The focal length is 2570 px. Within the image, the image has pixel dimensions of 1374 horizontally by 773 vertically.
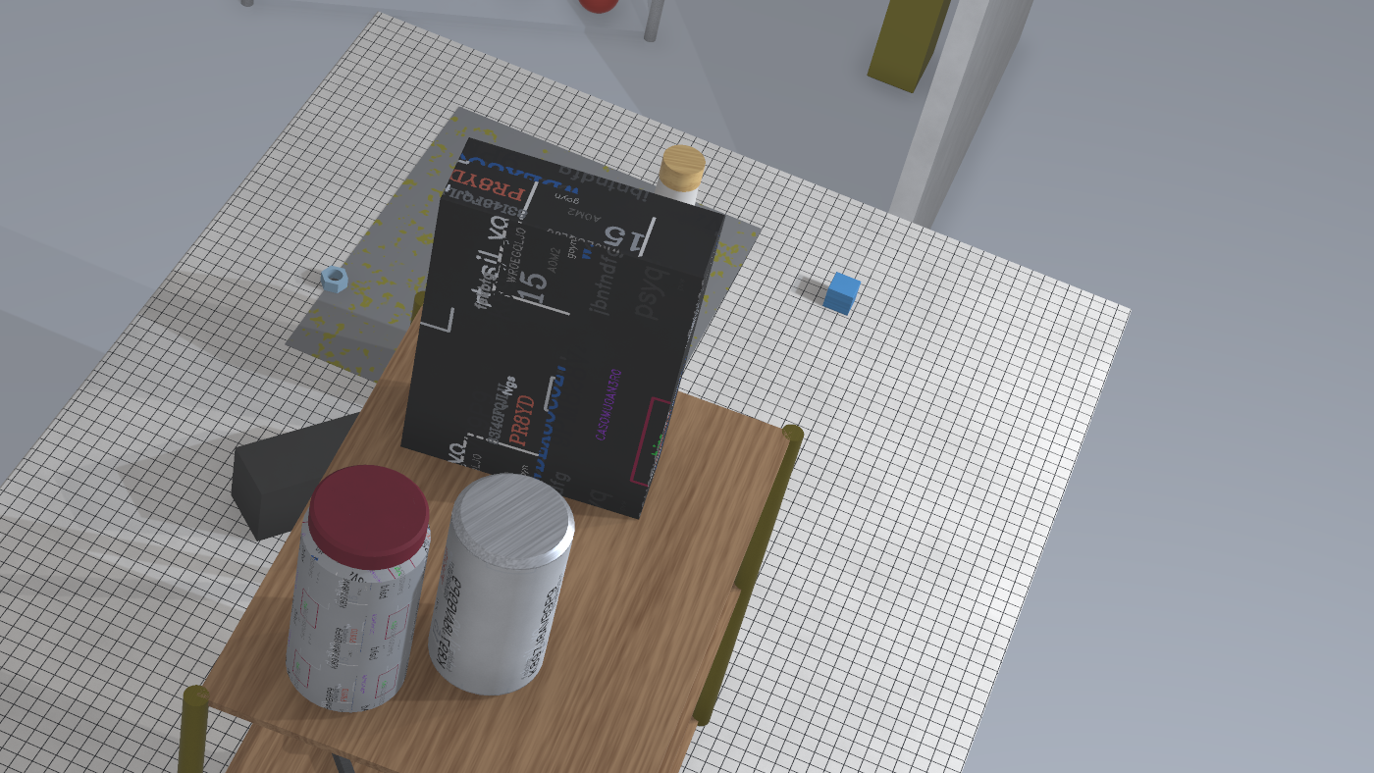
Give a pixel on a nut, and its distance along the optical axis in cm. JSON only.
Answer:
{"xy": [334, 274], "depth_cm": 206.6}

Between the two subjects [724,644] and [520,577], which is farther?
[724,644]

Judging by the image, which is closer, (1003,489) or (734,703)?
(734,703)

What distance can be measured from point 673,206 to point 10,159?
2.15 metres

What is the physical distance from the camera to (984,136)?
3793 mm

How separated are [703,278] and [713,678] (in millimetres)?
477

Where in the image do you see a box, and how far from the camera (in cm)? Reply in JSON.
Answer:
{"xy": [556, 325], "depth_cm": 144.8}

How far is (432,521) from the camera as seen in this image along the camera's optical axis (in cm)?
151.7

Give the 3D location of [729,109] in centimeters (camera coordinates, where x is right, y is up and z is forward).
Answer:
(6.2, 40.1, 372.7)

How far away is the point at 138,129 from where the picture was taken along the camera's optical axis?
346.9 centimetres

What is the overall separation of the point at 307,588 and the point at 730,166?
3.218ft

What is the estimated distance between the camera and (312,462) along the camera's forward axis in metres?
1.87

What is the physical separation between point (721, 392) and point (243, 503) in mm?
405

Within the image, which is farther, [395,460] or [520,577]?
[395,460]

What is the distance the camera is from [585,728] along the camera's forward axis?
1437mm

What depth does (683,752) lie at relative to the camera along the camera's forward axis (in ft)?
5.95

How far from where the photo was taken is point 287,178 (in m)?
2.14

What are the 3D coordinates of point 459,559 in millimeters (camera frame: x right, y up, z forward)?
(-121, -92, 1367)

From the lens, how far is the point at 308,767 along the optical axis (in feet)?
5.14
